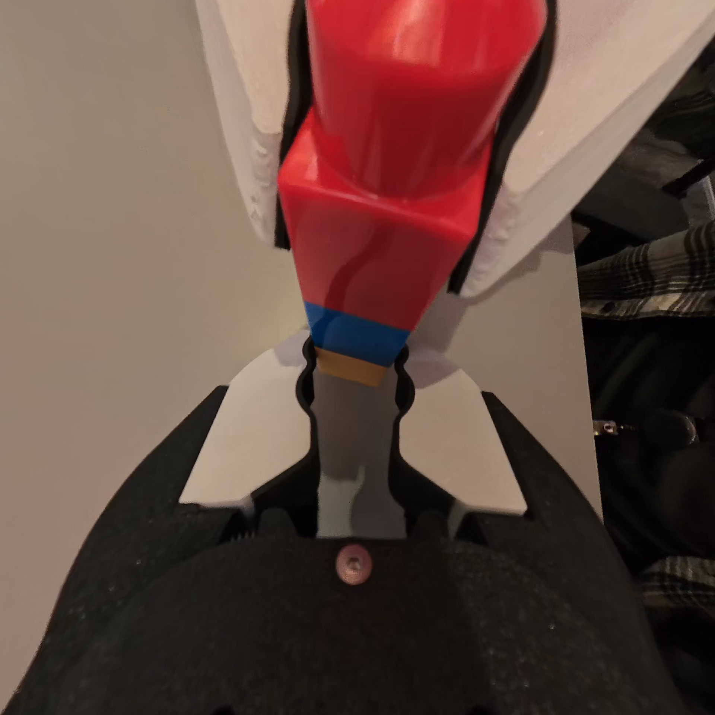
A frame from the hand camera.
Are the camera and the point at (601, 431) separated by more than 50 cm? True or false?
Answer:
false
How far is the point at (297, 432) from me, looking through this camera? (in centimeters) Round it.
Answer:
The point at (297, 432) sits about 8 cm away.
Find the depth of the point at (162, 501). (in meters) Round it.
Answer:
The point at (162, 501) sits about 0.06 m away.
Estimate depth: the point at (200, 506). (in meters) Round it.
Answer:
Approximately 0.06 m.
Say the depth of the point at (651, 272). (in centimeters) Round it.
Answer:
It's 28 cm away.
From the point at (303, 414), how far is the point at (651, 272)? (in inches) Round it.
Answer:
Around 14 in, point to point.
